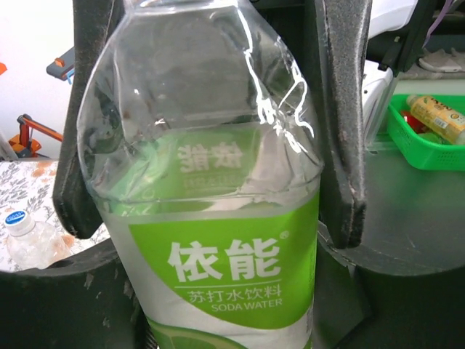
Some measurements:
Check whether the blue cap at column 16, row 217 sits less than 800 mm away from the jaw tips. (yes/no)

yes

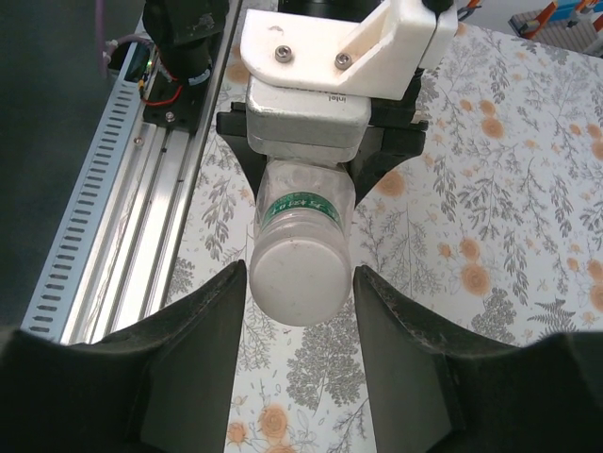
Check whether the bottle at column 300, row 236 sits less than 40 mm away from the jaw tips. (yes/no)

yes

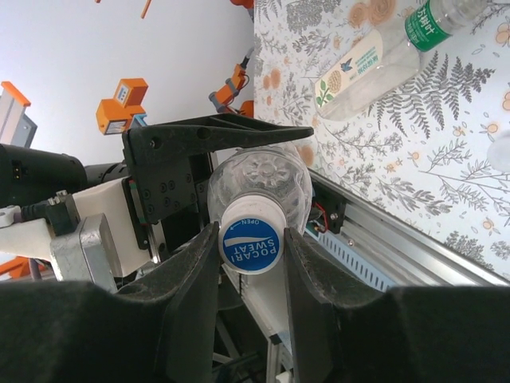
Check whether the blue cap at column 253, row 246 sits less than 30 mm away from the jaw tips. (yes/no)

yes

